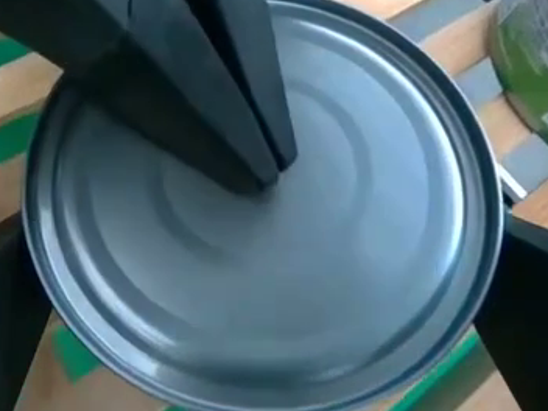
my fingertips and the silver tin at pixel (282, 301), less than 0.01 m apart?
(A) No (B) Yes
(A) No
